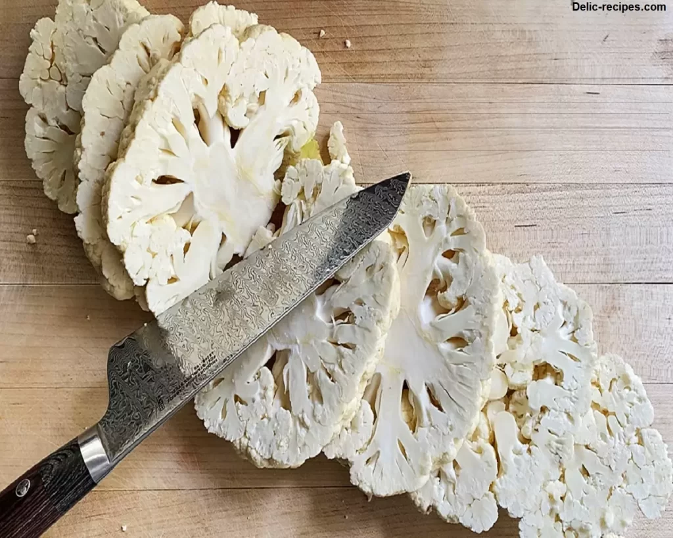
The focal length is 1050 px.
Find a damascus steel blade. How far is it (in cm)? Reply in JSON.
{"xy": [230, 316], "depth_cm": 52.3}
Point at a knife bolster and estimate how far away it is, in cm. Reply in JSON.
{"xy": [94, 454], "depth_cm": 49.2}
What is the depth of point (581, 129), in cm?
58.7
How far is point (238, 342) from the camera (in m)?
0.520
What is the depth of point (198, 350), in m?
0.518
